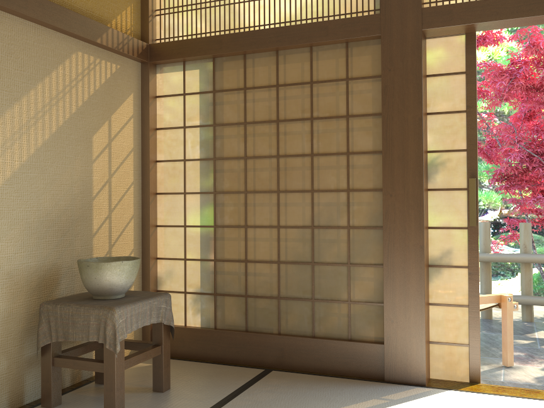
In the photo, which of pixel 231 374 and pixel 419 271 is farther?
pixel 231 374

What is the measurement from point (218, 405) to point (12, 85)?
2151 millimetres

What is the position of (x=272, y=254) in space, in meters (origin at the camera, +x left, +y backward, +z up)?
(-0.01, -3.96, -0.35)

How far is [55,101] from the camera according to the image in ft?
11.5

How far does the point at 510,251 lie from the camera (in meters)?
9.09

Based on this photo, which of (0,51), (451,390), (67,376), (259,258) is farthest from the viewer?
(259,258)

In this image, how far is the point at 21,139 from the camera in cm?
326

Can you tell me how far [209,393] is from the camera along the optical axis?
339 cm

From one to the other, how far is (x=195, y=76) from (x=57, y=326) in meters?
2.05

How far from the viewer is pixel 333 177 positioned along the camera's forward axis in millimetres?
3784

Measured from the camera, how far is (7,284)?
317 cm

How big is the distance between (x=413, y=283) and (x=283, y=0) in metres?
2.14

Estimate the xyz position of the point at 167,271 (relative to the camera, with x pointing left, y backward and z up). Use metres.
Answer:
(0.80, -4.31, -0.51)

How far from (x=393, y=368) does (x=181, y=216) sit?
1878mm

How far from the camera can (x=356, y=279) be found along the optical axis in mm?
3722

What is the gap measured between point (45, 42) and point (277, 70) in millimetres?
1507

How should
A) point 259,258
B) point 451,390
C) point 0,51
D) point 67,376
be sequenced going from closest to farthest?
point 0,51, point 451,390, point 67,376, point 259,258

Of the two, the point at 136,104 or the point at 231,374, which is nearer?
the point at 231,374

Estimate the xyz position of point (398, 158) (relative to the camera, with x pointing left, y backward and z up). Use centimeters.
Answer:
(-80, -352, 29)

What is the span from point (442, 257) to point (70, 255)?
2399 millimetres

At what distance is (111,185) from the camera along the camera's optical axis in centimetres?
398

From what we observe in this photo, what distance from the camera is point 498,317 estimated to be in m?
6.43

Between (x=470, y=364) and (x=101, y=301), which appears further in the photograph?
(x=470, y=364)
